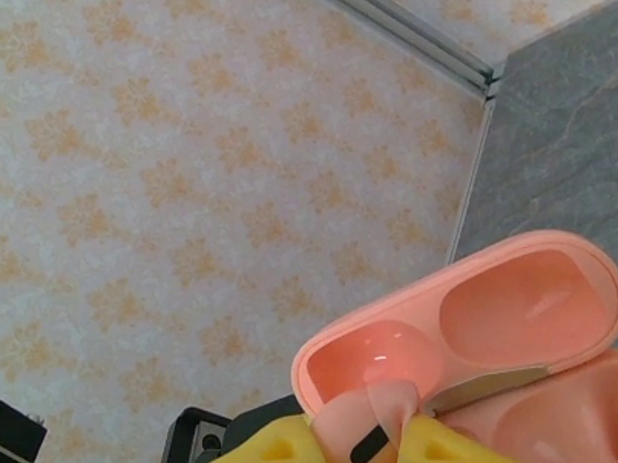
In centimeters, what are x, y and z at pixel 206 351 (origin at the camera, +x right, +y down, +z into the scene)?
(-11.5, 13.6, 69.4)

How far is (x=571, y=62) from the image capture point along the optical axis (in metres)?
0.670

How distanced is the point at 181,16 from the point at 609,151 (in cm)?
50.1

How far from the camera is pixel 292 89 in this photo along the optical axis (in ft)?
2.512

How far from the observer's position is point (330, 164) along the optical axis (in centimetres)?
77.9

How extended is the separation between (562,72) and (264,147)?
367 mm

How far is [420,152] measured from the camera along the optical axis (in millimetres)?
836

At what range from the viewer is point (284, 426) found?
0.287ft

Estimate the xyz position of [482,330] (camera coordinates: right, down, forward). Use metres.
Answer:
(0.031, 0.018, 0.105)

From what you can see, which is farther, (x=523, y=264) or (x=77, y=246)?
(x=77, y=246)

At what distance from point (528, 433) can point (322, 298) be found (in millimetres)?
654

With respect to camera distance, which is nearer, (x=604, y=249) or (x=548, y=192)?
(x=604, y=249)

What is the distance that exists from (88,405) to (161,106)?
0.332m

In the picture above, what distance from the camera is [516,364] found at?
0.339ft

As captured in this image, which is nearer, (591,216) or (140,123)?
(591,216)

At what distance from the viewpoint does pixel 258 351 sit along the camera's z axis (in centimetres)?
71.7

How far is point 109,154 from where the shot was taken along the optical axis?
0.672 metres

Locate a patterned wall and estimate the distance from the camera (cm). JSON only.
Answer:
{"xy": [101, 95], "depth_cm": 67.4}
